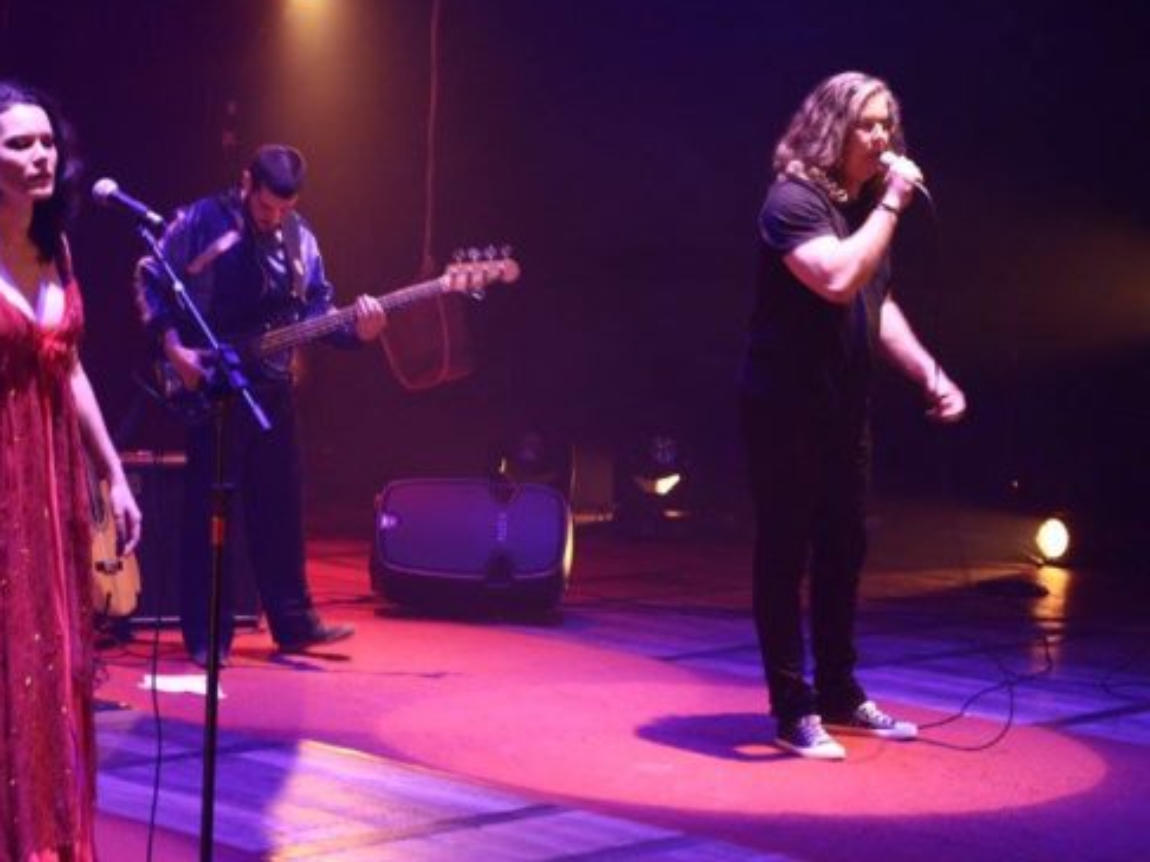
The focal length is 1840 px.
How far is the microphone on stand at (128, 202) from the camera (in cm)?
375.8
